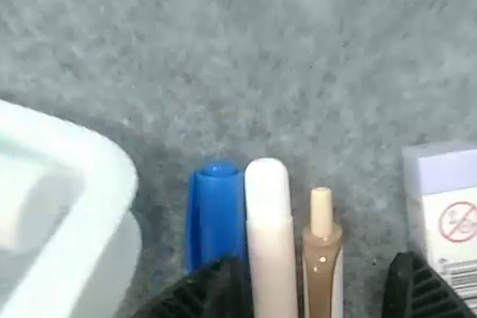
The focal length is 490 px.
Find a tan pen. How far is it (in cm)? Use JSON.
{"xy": [322, 266], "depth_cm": 12.1}
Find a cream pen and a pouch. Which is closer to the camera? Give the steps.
Cream pen: at (269, 245), depth ≈ 11.9 cm
Pouch: at (79, 224), depth ≈ 9.2 cm
Compare the depths: 9.2 < 11.9
Closer to the camera: pouch
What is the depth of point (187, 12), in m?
0.109
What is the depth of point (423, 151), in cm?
11.3
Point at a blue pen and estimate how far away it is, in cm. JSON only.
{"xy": [212, 217], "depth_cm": 12.0}
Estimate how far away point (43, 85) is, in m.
0.115
